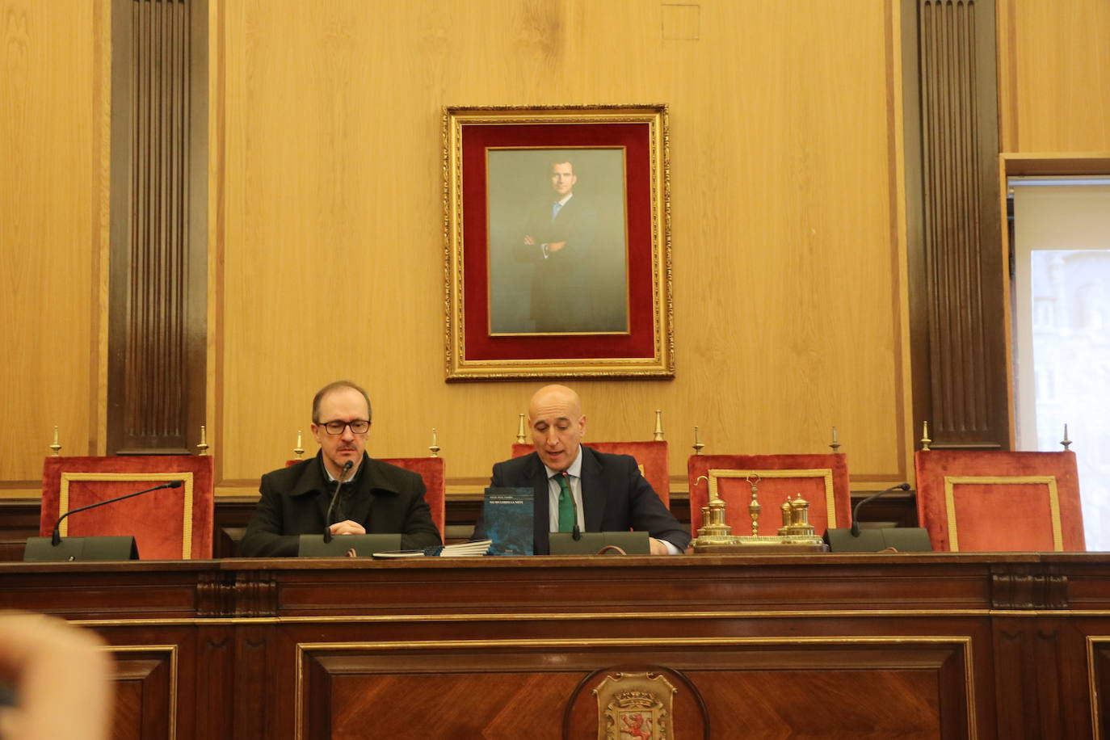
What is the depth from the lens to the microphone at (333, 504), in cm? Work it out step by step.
Edge pixels: (348, 460), (324, 542)
True size parallel to the image plane ≈ 22.4 cm
Size in pixels = √((348 − 324)² + (542 − 460)²) = 85 px
Focal length ≈ 1190 px
Depth = focal length × true size ÷ size in pixels = 1190 × 22.4 ÷ 85 = 313.6 cm
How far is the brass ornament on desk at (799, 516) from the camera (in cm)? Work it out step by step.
Edge pixels: (799, 493), (799, 544)
True size parallel to the image plane ≈ 13.7 cm
Size in pixels = 544 − 493 = 51 px
Depth = focal length × true size ÷ size in pixels = 1190 × 13.7 ÷ 51 = 319.7 cm
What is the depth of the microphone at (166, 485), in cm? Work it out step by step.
Edge pixels: (50, 543), (182, 480)
True size parallel to the image plane ≈ 37.7 cm
Size in pixels = √((182 − 50)² + (543 − 480)²) = 146 px
Depth = focal length × true size ÷ size in pixels = 1190 × 37.7 ÷ 146 = 307.3 cm
